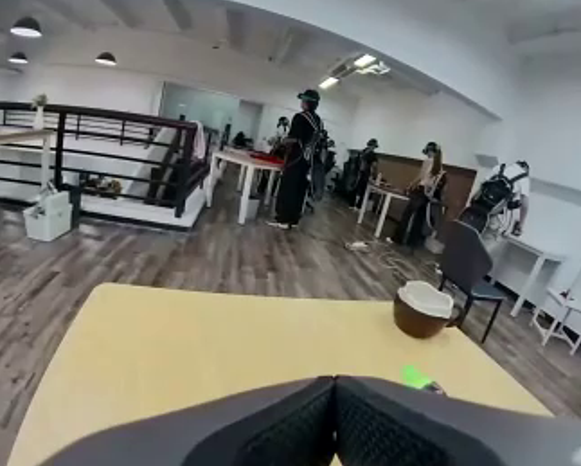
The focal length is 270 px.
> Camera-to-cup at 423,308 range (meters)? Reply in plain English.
About 0.38 m.
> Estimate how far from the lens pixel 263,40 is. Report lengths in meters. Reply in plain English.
4.74 m.
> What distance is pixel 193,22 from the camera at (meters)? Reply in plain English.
Depth: 4.36 m.
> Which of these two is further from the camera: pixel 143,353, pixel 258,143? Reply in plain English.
pixel 258,143
